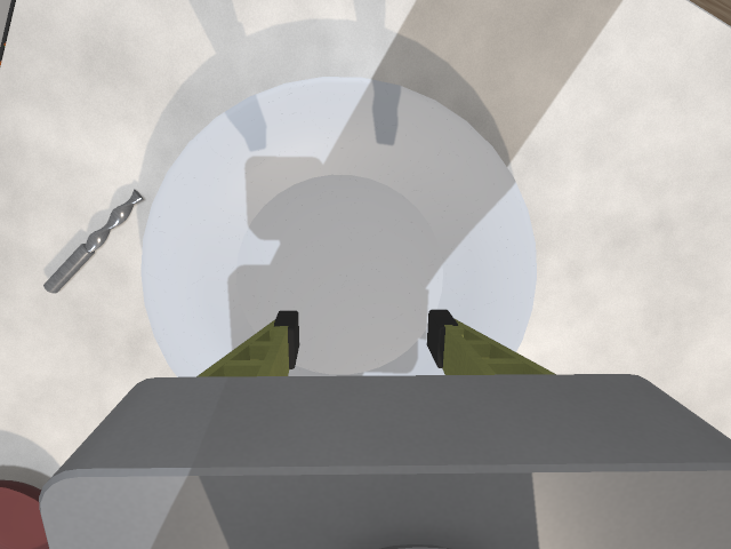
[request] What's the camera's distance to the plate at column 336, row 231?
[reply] about 23.4cm
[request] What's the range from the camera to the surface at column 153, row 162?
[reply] about 22.2cm
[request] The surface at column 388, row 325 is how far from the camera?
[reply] about 25.1cm
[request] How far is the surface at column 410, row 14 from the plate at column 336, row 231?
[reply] about 11.9cm
